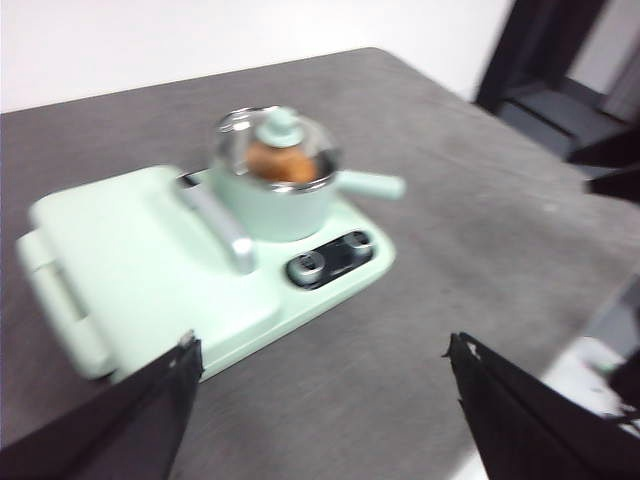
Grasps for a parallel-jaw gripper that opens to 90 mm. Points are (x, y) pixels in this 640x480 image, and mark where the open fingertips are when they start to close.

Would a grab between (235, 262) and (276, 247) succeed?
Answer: No

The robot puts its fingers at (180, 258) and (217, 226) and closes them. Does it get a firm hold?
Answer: No

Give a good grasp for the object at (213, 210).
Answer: [[194, 240], [250, 236]]

